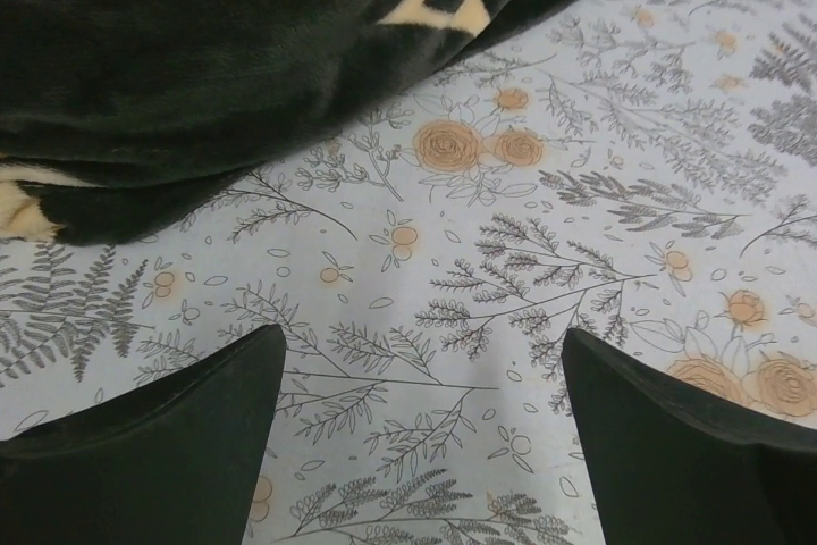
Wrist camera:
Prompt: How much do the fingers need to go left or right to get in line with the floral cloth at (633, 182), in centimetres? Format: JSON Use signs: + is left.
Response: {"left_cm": -11.3}

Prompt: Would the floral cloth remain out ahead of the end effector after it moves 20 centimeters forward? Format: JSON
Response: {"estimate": false}

